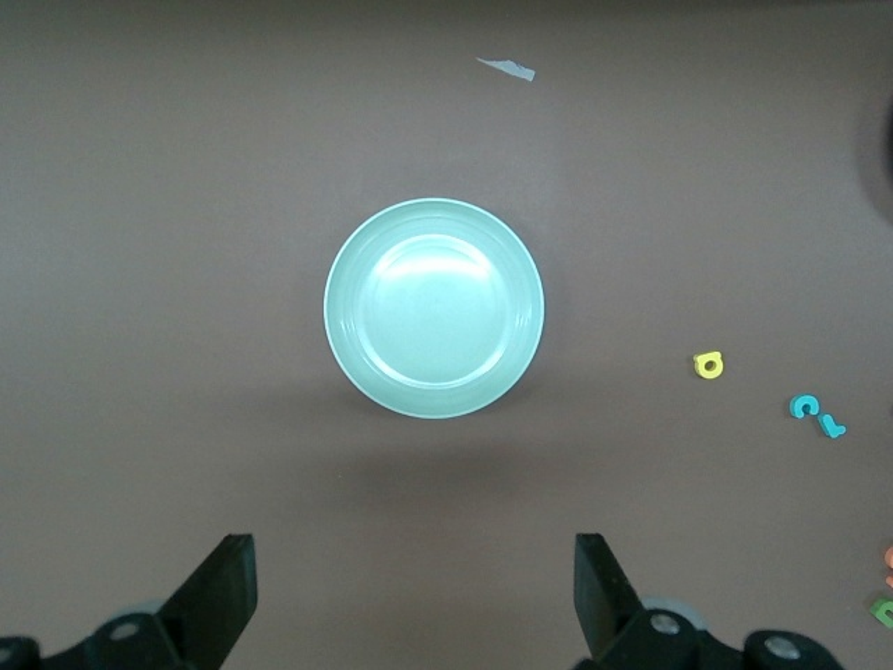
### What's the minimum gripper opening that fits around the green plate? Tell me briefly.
The breadth of the green plate is about 198 mm.

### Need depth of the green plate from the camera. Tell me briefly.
Looking through the camera, the green plate is about 506 mm away.

